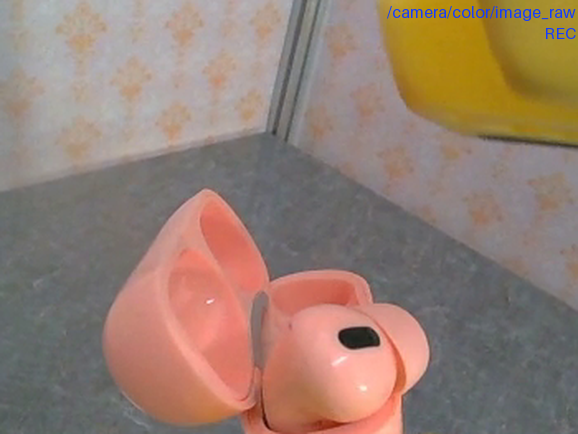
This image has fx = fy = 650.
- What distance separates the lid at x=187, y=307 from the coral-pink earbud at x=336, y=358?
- 0.020 meters
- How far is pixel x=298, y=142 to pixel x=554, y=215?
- 0.401 meters
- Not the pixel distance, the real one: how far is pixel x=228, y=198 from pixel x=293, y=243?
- 0.107 meters
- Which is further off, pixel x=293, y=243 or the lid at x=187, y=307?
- pixel x=293, y=243
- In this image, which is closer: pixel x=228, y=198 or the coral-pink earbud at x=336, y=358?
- the coral-pink earbud at x=336, y=358
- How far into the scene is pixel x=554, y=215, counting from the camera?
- 0.785 meters
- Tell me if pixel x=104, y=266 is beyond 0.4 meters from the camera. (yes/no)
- yes
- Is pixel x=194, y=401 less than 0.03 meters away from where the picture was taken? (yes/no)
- no
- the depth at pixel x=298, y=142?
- 1.012 meters
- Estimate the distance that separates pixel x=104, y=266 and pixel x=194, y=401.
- 0.566 meters
